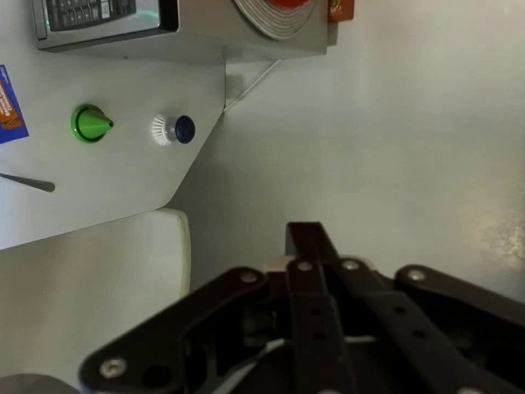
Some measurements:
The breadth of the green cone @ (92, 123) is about 6.9 cm.
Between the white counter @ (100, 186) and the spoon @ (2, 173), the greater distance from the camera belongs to the white counter.
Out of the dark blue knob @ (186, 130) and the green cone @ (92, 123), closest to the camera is the green cone.
